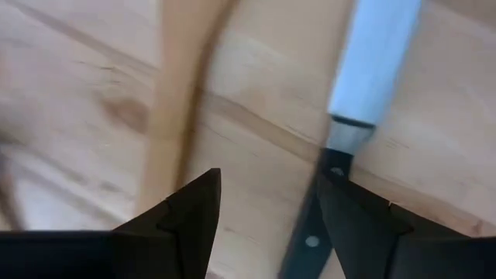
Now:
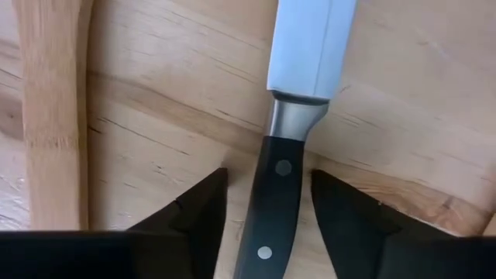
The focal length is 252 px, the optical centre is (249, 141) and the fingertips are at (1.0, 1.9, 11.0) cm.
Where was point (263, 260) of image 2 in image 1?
[309, 248]
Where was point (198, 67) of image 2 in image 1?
[275, 91]
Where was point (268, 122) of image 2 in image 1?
[325, 138]
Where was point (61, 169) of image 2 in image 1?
[167, 157]
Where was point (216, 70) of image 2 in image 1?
[288, 95]
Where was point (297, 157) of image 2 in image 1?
[347, 167]
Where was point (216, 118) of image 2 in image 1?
[284, 131]
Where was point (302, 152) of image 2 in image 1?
[351, 163]
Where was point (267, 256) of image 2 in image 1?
[314, 244]
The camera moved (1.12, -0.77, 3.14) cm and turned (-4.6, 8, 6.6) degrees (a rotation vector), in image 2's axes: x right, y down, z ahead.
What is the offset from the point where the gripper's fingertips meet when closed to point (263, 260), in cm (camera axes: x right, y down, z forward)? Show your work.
Match in image 1: (309, 248)
Lens distortion: small
With the camera's turn undone = (309, 248) rotated by (4.6, -8, -6.6) degrees = (282, 217)
Parallax in y = 217 - 260 = -43 px
Pixels from centre = 217 - 141 = 76 px
Depth = (focal length * move down - pixels from centre * move ahead) / parallax = (252 * (-0.77) - 76 * 3.14) / (-43) = (-194.04 - 238.64) / (-43) = -432.68 / (-43) = 10.1 cm
Right of the camera = (x - centre x) * depth / focal length = (263 - 249) * 10.1 / 252 = 0.6 cm
Down from the camera = (y - centre y) * depth / focal length = (260 - 141) * 10.1 / 252 = 4.8 cm
Offset = (right, down, depth) - fingertips = (0.6, 4.8, 10.1) - (1.0, 1.9, 11.0) = (-0.4, 2.9, -0.9) cm
Is that point where the fingertips would close? no
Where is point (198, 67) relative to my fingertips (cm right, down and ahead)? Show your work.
Match in image 1: (275, 91)
Lens distortion: small
With the camera's turn undone = (275, 91) rotated by (4.6, -8, -6.6) degrees = (233, 69)
Parallax in x = 233 - 198 = 35 px
Pixels from centre = 233 - 249 = -16 px
Depth = (focal length * move right - pixels from centre * move ahead) / parallax = (252 * 1.12 - (-16) * 3.14) / 35 = (282.24 - (-50.24)) / 35 = 332.48 / 35 = 9.5 cm
Right of the camera = (x - centre x) * depth / focal length = (198 - 249) * 9.5 / 252 = -1.9 cm
Down from the camera = (y - centre y) * depth / focal length = (67 - 141) * 9.5 / 252 = -2.8 cm
Offset = (right, down, depth) - fingertips = (-1.9, -2.8, 9.5) - (1.0, 1.9, 11.0) = (-2.9, -4.7, -1.5) cm
Is that point where the fingertips would close? no
